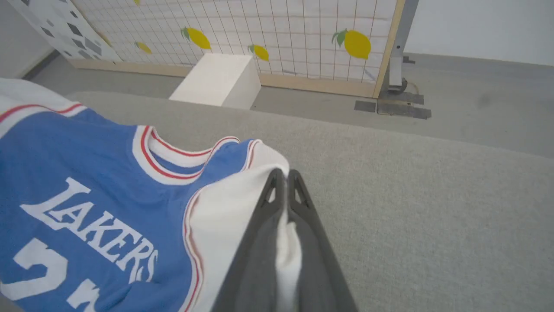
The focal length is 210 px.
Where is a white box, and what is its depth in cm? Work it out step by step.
Location: (220, 83)
Edges: (187, 75), (260, 83)
Apparent size = √((260 − 187)² + (83 − 75)²) = 73 px
True size ≈ 28.6 cm
Distance = focal length × true size / apparent size = 210 × 28.6 / 73 = 82.3 cm
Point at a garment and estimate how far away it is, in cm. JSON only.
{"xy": [126, 208], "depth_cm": 22.6}
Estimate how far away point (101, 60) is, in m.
1.177
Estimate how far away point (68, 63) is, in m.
1.424
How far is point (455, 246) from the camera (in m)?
0.199
